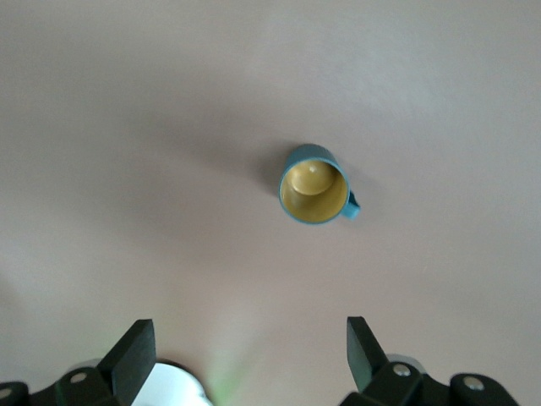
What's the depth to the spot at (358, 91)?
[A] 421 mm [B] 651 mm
A
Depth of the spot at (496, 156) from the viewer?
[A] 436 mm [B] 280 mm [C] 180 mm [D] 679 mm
A
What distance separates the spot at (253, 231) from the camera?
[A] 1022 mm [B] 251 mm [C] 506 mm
C
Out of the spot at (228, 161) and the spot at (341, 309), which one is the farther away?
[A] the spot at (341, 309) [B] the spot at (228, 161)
A
